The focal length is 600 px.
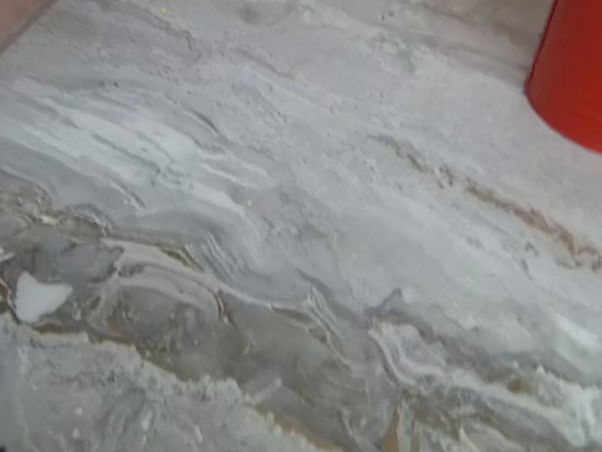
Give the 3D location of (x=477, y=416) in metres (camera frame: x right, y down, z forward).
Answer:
(0.058, 0.057, 0.210)

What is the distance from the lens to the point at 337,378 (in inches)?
8.48

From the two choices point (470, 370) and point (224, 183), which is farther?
point (224, 183)

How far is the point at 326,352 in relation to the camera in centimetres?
22.1

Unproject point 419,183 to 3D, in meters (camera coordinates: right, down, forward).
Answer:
(0.054, -0.020, 0.276)

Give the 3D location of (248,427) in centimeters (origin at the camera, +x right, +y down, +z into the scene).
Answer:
(-1.7, 5.8, 20.4)

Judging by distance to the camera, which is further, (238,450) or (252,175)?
(252,175)

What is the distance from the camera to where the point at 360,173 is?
27.7cm

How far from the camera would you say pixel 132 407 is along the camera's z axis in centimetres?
20.5

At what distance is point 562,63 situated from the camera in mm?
289

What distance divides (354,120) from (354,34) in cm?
7.8

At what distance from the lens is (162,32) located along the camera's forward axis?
34.6 cm

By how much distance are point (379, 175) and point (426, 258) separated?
0.154ft

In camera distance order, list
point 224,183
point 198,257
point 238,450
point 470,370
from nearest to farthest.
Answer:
point 238,450 < point 470,370 < point 198,257 < point 224,183

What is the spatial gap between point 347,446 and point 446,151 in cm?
14.2

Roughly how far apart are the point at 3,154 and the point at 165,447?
0.154m

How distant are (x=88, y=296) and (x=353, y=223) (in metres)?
0.108

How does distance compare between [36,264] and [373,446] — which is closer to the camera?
[373,446]

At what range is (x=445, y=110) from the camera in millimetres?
310

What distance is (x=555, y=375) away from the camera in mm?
220

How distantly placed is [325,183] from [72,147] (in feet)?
0.389

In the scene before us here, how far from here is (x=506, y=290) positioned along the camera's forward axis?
0.242 meters

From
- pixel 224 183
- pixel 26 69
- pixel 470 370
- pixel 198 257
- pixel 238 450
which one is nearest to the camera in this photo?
pixel 238 450
